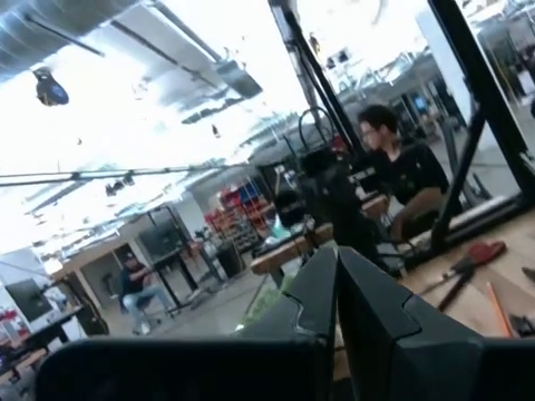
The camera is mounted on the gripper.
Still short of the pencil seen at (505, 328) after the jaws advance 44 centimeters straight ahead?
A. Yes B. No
B.
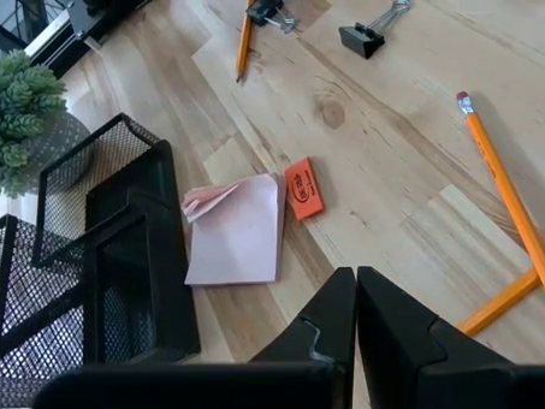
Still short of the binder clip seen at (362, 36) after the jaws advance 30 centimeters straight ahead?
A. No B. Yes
A.
